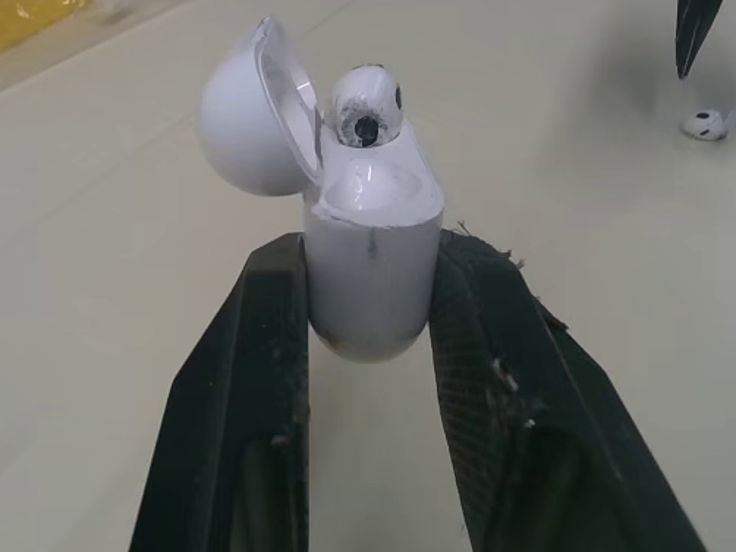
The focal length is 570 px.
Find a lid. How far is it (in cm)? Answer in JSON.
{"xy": [258, 118], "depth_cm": 7.5}
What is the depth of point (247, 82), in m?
0.076
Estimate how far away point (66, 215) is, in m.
0.275
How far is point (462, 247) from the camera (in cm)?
8.4
